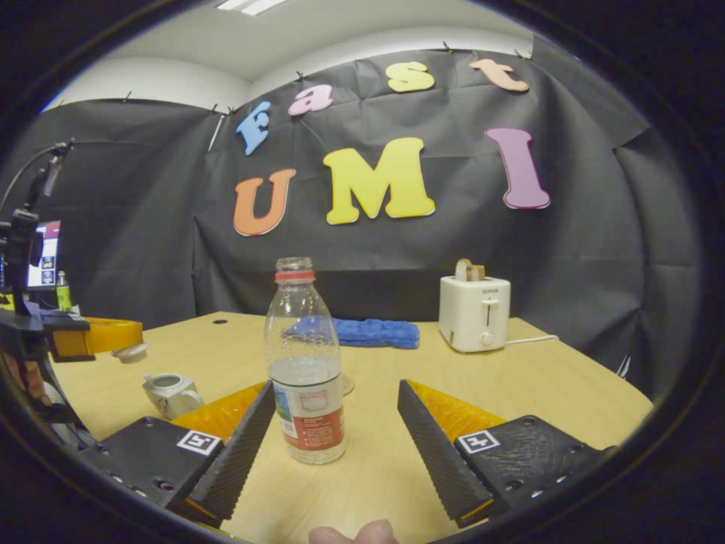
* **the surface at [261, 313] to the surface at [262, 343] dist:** 39.6 cm.
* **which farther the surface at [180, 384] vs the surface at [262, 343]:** The surface at [262, 343].
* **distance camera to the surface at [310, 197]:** 85.2 cm.
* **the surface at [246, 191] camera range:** 97.4 cm.
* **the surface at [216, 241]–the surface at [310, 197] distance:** 54.5 cm.
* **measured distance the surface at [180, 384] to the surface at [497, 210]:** 81.9 cm.
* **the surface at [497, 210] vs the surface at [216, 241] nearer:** The surface at [497, 210].
